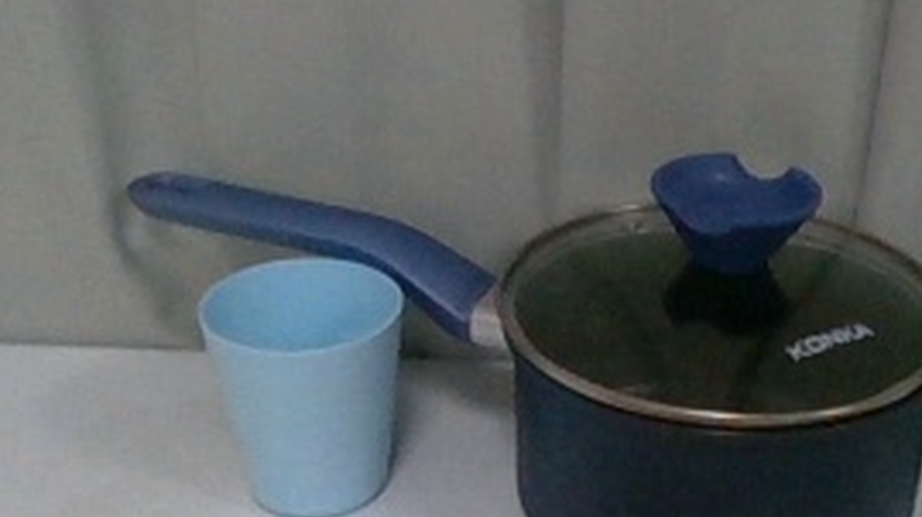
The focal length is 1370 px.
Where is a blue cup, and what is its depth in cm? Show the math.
Pixel: (303, 323)
Edge pixels: (301, 261), (301, 515)
Apparent size = 515 - 261 = 254 px
Physical size: about 10.1 cm
Distance from the camera = focal length * physical size / apparent size = 1370 * 10.1 / 254 = 54.5 cm
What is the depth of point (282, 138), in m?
0.566
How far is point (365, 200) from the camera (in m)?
0.585
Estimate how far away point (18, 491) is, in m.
0.555
